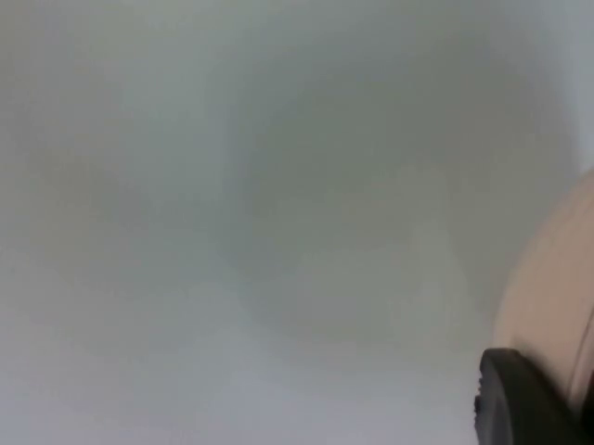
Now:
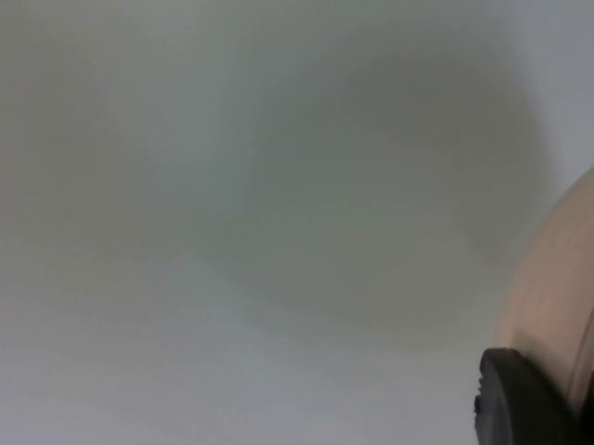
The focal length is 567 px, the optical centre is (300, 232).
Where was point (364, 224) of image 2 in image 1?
[512, 259]
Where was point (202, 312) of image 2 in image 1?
[347, 322]
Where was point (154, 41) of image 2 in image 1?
[356, 42]
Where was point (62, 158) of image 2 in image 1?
[248, 141]
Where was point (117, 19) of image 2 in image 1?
[326, 14]
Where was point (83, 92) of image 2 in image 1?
[281, 79]
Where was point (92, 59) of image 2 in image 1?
[295, 48]
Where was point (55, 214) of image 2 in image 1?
[229, 197]
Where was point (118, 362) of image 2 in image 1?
[257, 360]
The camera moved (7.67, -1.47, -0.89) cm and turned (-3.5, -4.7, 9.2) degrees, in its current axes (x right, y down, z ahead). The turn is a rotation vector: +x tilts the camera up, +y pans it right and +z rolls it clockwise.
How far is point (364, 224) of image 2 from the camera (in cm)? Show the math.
Match in image 1: (512, 259)
Lens distortion: small
With the camera's turn undone = (512, 259) rotated by (3.5, 4.7, -9.2) degrees = (566, 186)
Shift in x = 566 - 364 = 202 px
Pixels from centre = 566 - 300 = 266 px
Depth = (focal length * move right - pixels from centre * move ahead) / shift = (567 * 7.67 - 266 * (-0.89)) / 202 = (4348.89 - (-236.74)) / 202 = 4585.63 / 202 = 22.7 cm
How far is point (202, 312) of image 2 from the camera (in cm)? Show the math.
Match in image 1: (347, 322)
Lens distortion: small
With the camera's turn undone = (347, 322) rotated by (3.5, 4.7, -9.2) degrees = (405, 275)
Shift in x = 405 - 202 = 203 px
Pixels from centre = 405 - 300 = 105 px
Depth = (focal length * move right - pixels from centre * move ahead) / shift = (567 * 7.67 - 105 * (-0.89)) / 203 = (4348.89 - (-93.45)) / 203 = 4442.34 / 203 = 21.9 cm
